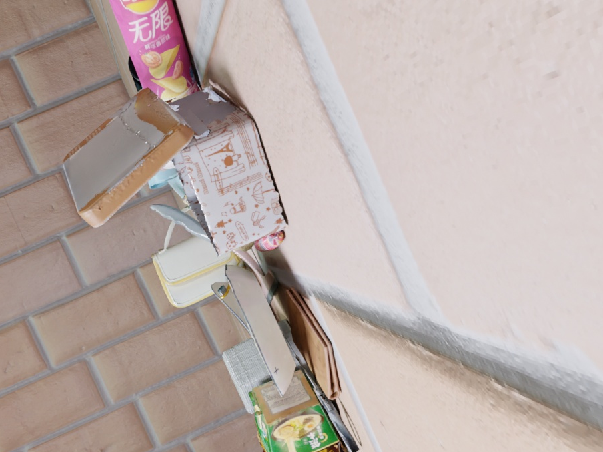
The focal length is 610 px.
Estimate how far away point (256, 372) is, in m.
0.89
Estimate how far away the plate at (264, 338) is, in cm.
79.8
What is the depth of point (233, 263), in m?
1.07
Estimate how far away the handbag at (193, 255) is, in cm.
119.3
